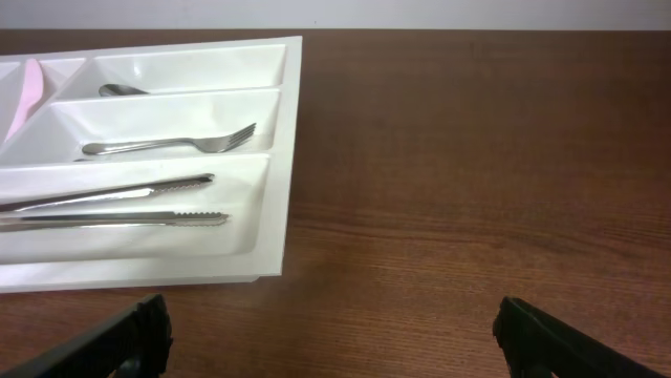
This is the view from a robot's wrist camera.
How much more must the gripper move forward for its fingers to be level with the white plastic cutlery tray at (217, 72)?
Roughly 0.384 metres.
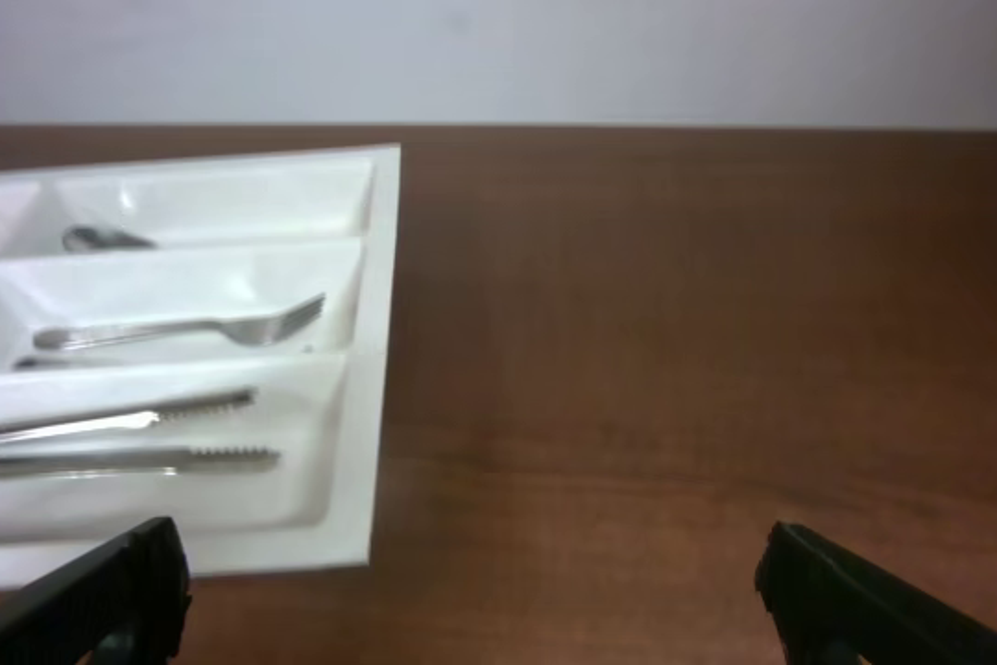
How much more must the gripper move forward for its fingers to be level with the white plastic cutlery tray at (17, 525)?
Roughly 0.151 metres.
